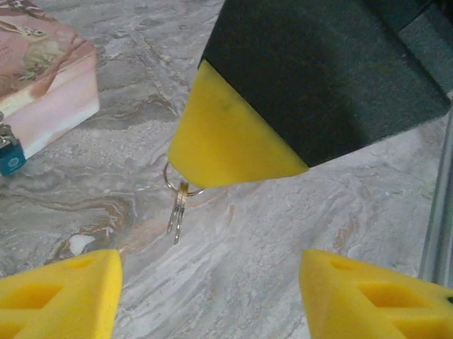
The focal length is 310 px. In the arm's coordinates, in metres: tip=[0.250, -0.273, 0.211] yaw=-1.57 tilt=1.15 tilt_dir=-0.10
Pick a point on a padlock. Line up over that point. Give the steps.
Padlock: at (8, 159)
Going straight down, the gripper lands: below the picture
Error right in the picture: about -0.153 m
Error up in the picture: about 0.138 m
Picture right, in the arm's axes = (cos(yaw), sin(yaw)) = (cos(-1.57), sin(-1.57)) = (0.001, -1.000)
Picture up, in the arm's axes = (-sin(yaw), cos(yaw)) = (1.000, 0.001)
Move = error right * picture right + error up * picture up = -0.153 * (0.001, -1.000) + 0.138 * (1.000, 0.001) = (0.138, 0.153) m
New position = tip + move = (0.250, -0.273) + (0.138, 0.153) = (0.388, -0.120) m
Length of the move = sqrt(0.138^2 + 0.153^2) = 0.206 m
Lined up before moving (within 0.02 m)? 0.206 >= 0.02, so no
